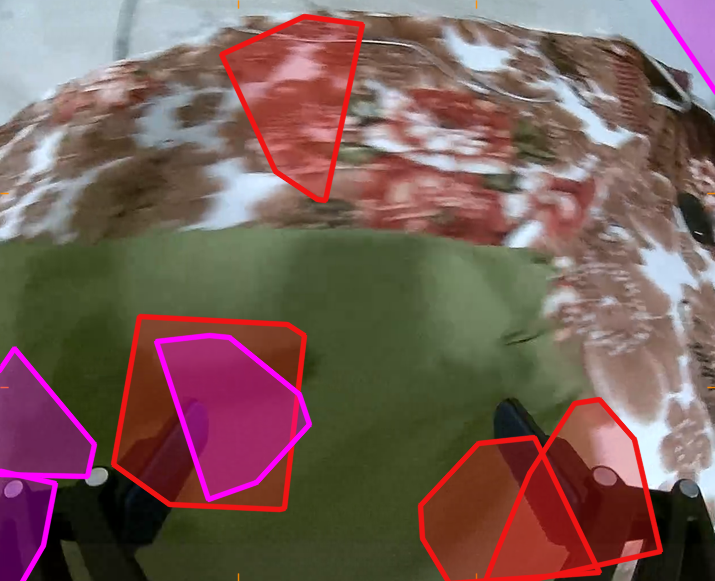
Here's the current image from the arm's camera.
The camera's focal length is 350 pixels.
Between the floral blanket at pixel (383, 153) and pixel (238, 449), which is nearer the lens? pixel (238, 449)
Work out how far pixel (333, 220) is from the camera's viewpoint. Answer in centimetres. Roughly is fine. 29 centimeters
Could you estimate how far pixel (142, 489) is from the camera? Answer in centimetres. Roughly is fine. 6 centimeters
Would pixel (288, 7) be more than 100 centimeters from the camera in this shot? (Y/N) N
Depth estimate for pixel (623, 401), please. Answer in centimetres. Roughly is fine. 20 centimeters
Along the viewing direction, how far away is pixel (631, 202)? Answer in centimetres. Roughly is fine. 32 centimeters
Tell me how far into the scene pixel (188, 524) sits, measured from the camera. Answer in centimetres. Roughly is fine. 15 centimeters
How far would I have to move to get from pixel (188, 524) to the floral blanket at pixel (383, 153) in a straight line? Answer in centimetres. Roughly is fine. 36 centimeters
